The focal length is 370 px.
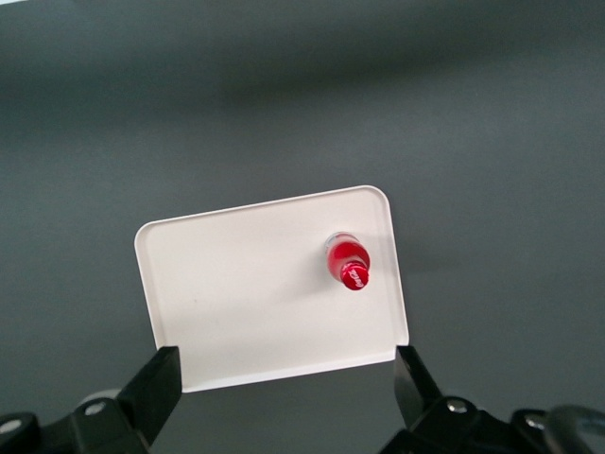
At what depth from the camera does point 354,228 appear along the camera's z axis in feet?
1.783

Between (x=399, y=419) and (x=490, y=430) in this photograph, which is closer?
(x=490, y=430)

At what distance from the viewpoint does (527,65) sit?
1.726 feet

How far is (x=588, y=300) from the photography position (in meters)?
0.550

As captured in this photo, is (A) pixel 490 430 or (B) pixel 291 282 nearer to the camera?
(A) pixel 490 430

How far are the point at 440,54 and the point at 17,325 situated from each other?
762 mm

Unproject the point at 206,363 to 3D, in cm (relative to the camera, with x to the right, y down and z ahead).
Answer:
(-15.5, 21.1, 56.2)

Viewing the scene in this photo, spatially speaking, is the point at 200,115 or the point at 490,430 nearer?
the point at 490,430

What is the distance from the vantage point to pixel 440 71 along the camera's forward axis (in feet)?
1.730

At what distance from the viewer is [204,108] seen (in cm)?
53.4

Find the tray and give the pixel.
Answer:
(237, 303)

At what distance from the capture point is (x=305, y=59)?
0.528 meters

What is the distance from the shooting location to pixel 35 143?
1.770 ft

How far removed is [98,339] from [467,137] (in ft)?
2.095

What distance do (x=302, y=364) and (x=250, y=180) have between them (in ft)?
0.958

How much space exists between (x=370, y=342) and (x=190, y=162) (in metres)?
0.384

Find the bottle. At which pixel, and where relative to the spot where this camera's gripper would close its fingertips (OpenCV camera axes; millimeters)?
[347,264], offset (51, -15, 220)

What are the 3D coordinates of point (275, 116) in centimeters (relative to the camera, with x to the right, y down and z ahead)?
(-4.6, -16.2, 53.4)

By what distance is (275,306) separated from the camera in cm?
55.3
